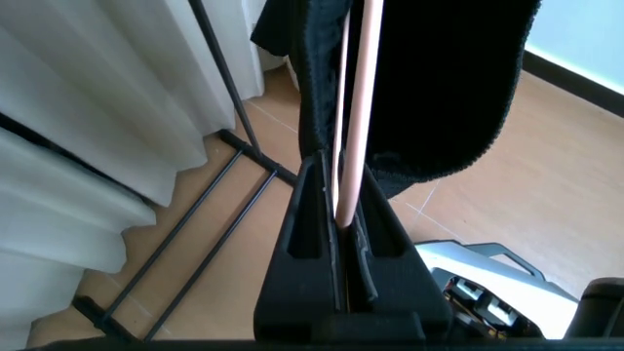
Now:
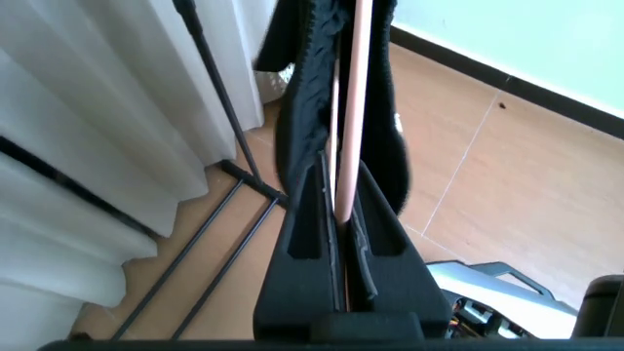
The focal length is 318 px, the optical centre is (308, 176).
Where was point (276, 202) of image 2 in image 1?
[275, 174]
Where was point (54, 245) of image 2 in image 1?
[52, 214]
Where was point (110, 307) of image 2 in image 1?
[111, 273]
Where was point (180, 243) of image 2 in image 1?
[179, 212]
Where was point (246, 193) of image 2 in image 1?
[245, 164]
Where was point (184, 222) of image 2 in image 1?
[183, 192]
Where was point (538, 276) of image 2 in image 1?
[530, 255]
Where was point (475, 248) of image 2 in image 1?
[471, 226]
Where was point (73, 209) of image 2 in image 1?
[70, 180]
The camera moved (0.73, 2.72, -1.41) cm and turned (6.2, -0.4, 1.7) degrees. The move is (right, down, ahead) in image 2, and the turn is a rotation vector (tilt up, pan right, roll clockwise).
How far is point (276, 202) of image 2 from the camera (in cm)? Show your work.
Same point in image 1: (275, 174)
Lens distortion: small
Corrected for the turn = (275, 174) rotated by (-6.2, 0.4, -1.7) degrees = (278, 209)
Shift in y = 209 - 202 = 7 px, too small to triangulate
Depth ≈ 121.0 cm
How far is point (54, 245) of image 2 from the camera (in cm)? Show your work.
Same point in image 1: (52, 214)
Lens distortion: small
Corrected for the turn = (52, 214) rotated by (-6.2, 0.4, -1.7) degrees = (52, 257)
Shift in y = 257 - 245 = 12 px
Pixels from centre = 257 - 176 = 81 px
Depth = (focal length × move down - pixels from centre × move ahead) / shift = (318 × 2.72 - 81 × (-1.41)) / 12 = (864.96 - (-114.21)) / 12 = 979.17 / 12 = 81.6 cm
